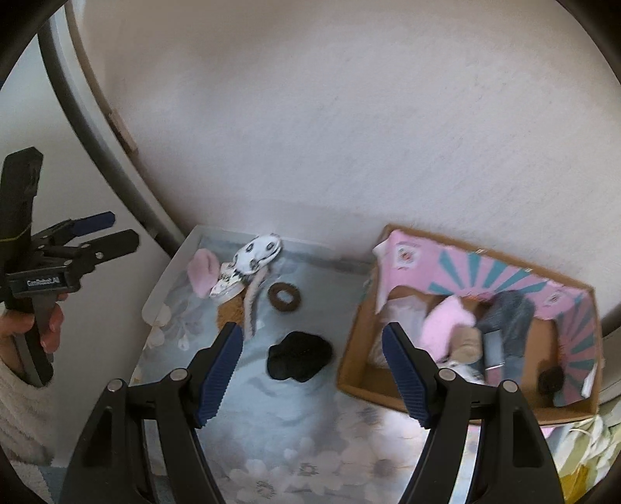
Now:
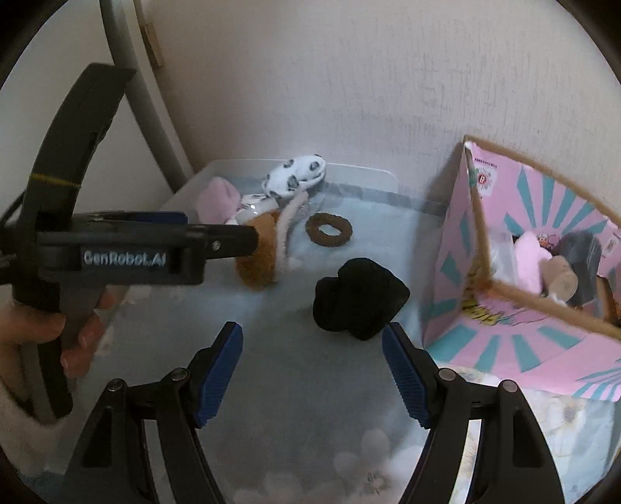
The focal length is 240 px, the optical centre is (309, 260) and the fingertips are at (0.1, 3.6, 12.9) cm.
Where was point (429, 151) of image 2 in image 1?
[360, 232]
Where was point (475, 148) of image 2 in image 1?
[399, 233]
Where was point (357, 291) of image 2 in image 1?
[296, 353]
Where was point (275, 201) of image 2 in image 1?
[242, 280]
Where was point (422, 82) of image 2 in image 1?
[347, 179]
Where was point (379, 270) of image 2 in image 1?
[308, 340]
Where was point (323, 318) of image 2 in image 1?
[273, 371]
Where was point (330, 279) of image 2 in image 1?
[277, 346]
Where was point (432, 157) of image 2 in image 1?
[363, 236]
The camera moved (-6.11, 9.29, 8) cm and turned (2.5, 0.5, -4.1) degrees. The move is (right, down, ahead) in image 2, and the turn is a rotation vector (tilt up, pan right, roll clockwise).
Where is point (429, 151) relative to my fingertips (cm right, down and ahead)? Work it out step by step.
Same point in image 1: (360, 232)
Lens distortion: too large to triangulate
Estimated depth ~ 20.6 cm
Right of the camera ~ 12.4 cm
Down from the camera ~ -11.4 cm
From the fingertips = (right, down, depth) - fingertips = (12.4, -11.4, 20.6) - (0.1, 3.6, 12.9) = (12.3, -15.0, 7.7) cm
Would the fingertips close on that exact spot? no
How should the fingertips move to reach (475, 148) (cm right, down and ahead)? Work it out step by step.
Same point in image 1: (399, 233)
Lens distortion: too large to triangulate
Estimated depth ~ 16.4 cm
Right of the camera ~ 15.4 cm
Down from the camera ~ -10.4 cm
From the fingertips = (right, down, depth) - fingertips = (15.4, -10.4, 16.4) - (0.1, 3.6, 12.9) = (15.3, -14.0, 3.5) cm
Would the fingertips close on that exact spot? no
